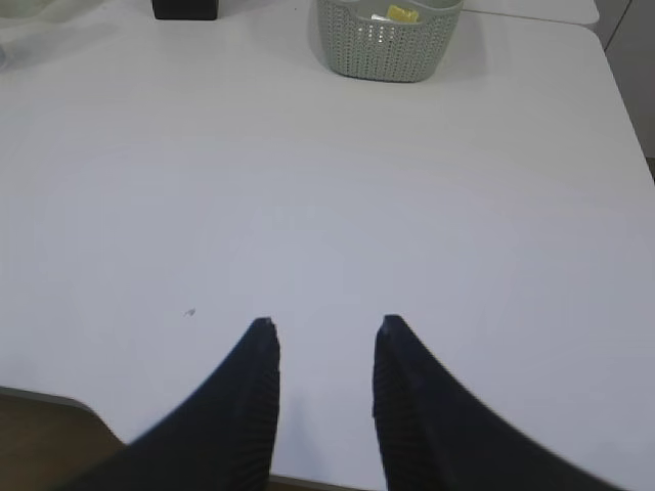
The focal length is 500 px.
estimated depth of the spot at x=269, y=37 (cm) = 60.1
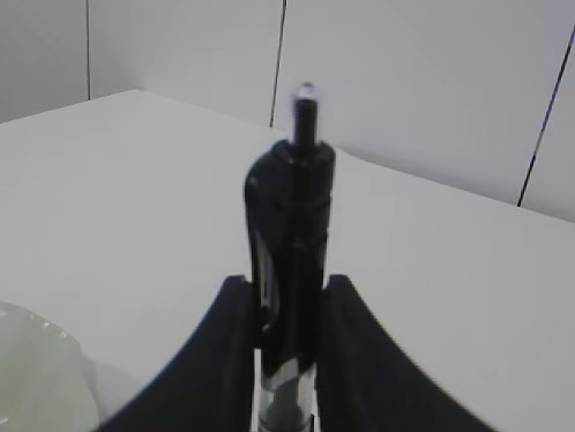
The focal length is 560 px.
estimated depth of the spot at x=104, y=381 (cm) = 42.4
